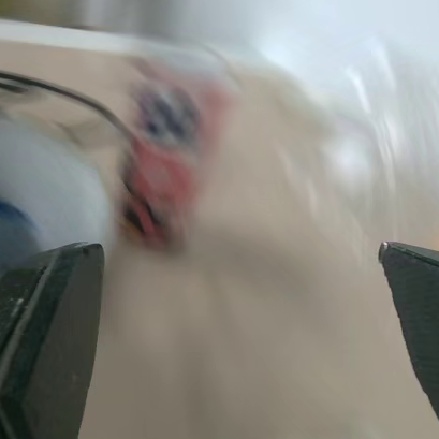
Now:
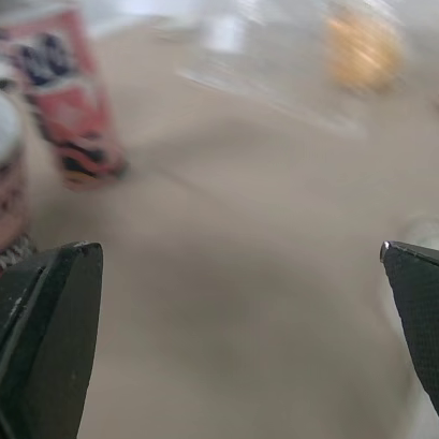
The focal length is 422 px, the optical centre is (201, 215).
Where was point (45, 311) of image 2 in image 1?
on the gripper
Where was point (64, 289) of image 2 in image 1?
on the gripper
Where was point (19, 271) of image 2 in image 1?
on the gripper
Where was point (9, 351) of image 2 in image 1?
on the gripper
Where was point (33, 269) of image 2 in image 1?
on the gripper
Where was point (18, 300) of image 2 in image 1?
on the gripper
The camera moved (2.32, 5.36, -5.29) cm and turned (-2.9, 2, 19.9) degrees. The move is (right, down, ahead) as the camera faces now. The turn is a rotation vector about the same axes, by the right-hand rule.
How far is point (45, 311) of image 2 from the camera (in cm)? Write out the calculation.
Same point in image 1: it moves with the camera, so can't triangulate
Depth by eye ≈ 6.5 cm
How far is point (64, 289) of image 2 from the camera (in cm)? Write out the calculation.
Same point in image 1: it moves with the camera, so can't triangulate
Depth by eye ≈ 7.1 cm
